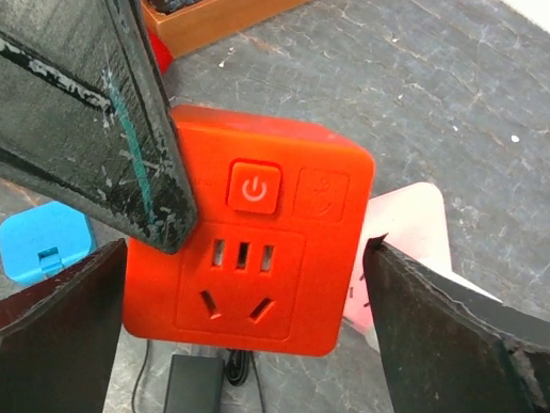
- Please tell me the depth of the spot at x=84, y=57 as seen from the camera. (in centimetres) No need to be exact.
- 9 cm
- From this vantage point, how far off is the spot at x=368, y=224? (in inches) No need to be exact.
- 13 in
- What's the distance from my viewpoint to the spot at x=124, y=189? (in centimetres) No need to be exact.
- 10 cm
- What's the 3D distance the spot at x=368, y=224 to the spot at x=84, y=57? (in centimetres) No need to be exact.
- 27 cm
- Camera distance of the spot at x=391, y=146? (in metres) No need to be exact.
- 0.42 m
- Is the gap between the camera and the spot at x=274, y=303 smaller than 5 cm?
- No
